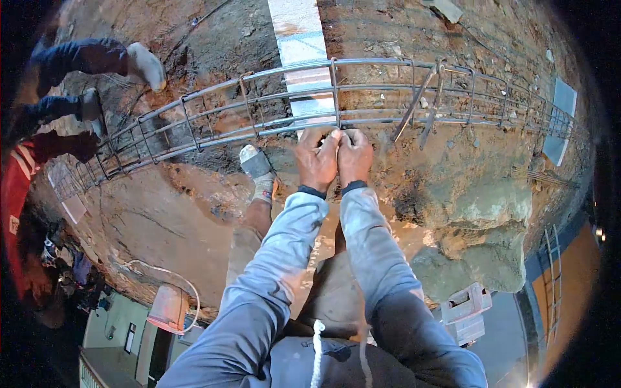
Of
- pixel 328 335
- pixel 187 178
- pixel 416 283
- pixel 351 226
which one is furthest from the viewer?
pixel 187 178

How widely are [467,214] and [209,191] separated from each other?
127.7cm

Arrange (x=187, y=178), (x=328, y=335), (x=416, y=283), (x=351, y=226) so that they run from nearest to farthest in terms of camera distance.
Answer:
(x=416, y=283), (x=351, y=226), (x=328, y=335), (x=187, y=178)

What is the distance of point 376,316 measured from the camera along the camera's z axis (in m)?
0.252

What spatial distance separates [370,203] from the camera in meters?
0.324

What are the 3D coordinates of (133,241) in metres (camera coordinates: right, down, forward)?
(-1.683, 0.510, 1.362)

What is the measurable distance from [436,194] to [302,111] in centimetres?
71.7

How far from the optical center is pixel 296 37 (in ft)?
1.082

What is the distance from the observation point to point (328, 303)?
462 millimetres

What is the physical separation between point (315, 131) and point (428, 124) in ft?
0.856

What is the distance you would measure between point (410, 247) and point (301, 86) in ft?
4.174

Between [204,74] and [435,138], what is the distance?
36.07 inches

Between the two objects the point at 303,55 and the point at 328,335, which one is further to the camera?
the point at 328,335

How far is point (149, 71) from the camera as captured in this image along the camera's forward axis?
48.2 centimetres

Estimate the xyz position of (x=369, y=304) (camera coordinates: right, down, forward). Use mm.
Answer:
(103, 185, 268)

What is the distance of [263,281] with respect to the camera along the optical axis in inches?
10.64

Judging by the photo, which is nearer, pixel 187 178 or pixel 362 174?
pixel 362 174

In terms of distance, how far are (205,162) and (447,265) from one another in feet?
5.853

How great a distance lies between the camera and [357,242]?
0.322 meters

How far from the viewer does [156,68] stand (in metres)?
0.487

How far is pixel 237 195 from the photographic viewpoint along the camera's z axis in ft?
2.992

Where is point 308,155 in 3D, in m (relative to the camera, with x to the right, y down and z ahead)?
(0.005, -0.055, 0.321)

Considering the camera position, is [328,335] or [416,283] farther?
[328,335]
